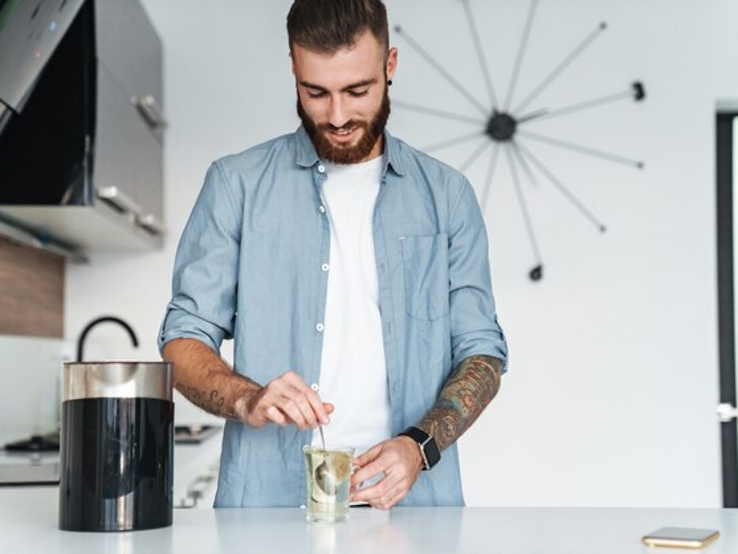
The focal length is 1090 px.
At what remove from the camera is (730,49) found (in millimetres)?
3960

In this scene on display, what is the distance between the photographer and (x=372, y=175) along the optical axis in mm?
1973

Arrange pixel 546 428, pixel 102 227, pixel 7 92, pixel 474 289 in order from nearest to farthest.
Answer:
1. pixel 474 289
2. pixel 7 92
3. pixel 102 227
4. pixel 546 428

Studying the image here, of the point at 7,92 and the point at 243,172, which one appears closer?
the point at 243,172

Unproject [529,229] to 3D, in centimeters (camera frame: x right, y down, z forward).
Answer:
(58, -17, 393)

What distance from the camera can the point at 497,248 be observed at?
3926 millimetres

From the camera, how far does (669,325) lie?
3.89 metres

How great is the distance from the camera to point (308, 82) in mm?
1813

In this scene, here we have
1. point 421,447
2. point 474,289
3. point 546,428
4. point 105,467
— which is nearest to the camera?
point 105,467

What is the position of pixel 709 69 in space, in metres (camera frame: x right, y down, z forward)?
(1.23, -0.75, 3.96)

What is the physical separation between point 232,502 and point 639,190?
255 cm

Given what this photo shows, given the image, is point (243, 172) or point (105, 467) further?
point (243, 172)

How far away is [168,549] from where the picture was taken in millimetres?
1222

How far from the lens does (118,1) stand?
3146 millimetres

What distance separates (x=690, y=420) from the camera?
3.87 metres

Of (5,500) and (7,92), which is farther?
(7,92)

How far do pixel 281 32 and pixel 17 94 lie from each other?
5.30 ft

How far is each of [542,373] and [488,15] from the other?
1307 millimetres

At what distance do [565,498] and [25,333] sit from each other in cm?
191

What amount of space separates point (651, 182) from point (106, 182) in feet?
6.50

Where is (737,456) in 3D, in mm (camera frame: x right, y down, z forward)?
(1351, 659, 4005)

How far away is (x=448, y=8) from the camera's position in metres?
3.97

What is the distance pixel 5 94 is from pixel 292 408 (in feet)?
4.31
